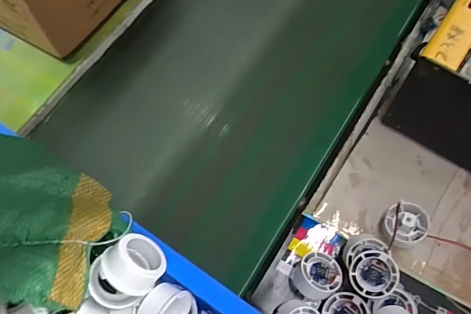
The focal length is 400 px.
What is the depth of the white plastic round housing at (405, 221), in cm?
50.8
